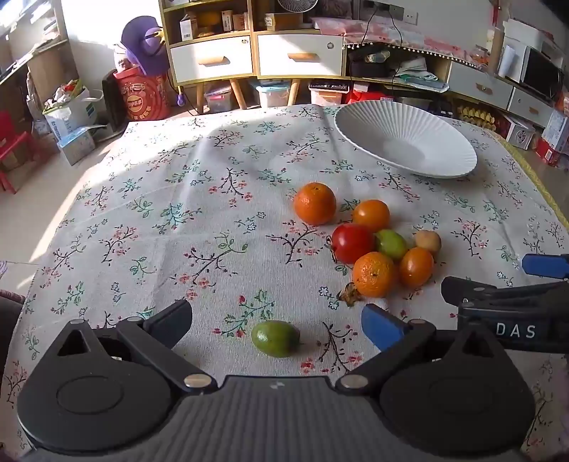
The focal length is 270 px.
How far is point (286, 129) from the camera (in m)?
0.382
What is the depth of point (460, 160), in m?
0.286
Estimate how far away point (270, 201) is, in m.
0.286
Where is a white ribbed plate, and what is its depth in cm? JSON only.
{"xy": [404, 137], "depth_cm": 35.6}
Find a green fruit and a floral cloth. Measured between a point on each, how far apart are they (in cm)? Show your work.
Green fruit: pixel (277, 339), depth ~ 17.2 cm
Floral cloth: pixel (184, 210), depth ~ 28.3 cm
Offset in the image plane ~ 14.5 cm
Depth offset = 28.3 - 17.2 = 11.1 cm
Distance = sqrt(offset in the image plane**2 + depth offset**2) = sqrt(14.5**2 + 11.1**2) = 18.3 cm
